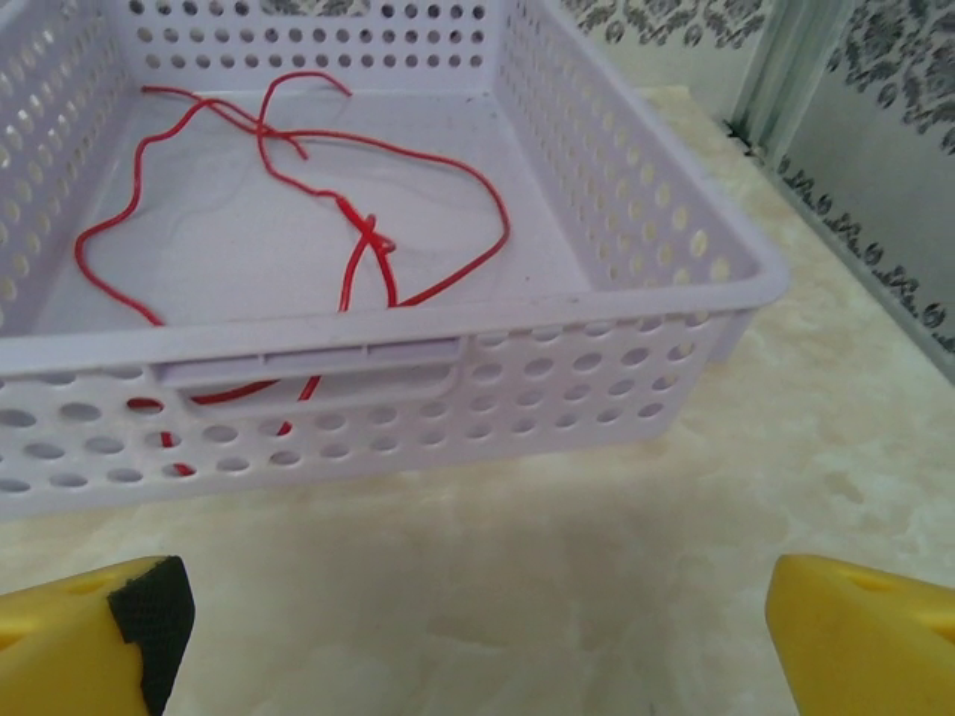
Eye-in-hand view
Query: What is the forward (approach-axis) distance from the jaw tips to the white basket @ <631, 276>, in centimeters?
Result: The white basket @ <631, 276> is 15.7 centimeters ahead.
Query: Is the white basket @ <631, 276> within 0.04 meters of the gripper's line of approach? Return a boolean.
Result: False
